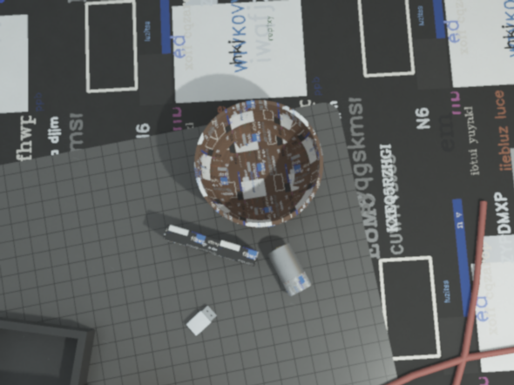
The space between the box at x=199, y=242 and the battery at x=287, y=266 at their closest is 1.0 centimetres.
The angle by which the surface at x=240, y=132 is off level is 58°.
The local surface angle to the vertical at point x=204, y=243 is 90°.
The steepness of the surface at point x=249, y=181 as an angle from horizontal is 0°.
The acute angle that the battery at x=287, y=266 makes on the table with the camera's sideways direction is 62°.
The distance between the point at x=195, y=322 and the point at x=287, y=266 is 11.4 centimetres.
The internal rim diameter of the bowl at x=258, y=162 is 12.0 centimetres.
